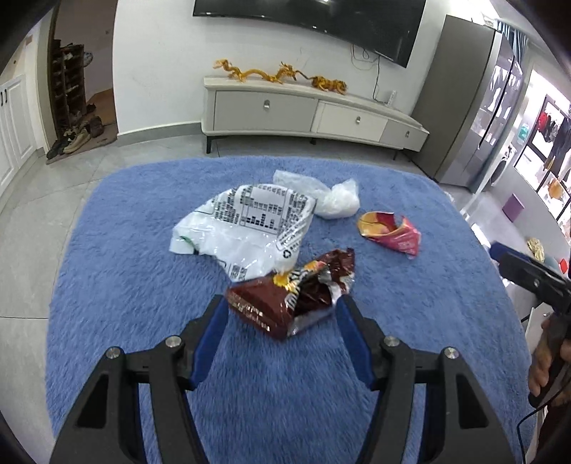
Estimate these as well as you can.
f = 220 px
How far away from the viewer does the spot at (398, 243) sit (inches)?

8.0 in from the camera.

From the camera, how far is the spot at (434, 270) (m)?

I'd say 0.208 m.

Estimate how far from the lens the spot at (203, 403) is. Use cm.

Close to 10.2 cm.

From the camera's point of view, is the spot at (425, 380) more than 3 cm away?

Yes.

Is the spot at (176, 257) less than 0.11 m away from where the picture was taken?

No.

